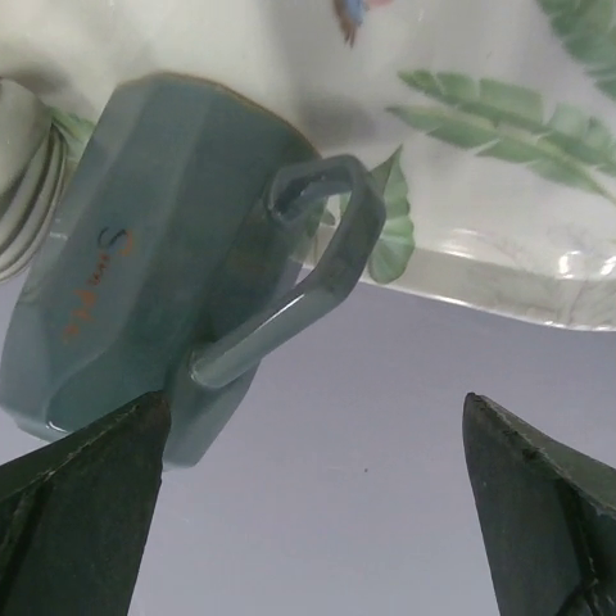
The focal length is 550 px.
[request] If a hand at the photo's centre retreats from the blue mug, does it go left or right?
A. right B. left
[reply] A
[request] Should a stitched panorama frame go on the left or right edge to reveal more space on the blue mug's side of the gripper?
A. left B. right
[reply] A
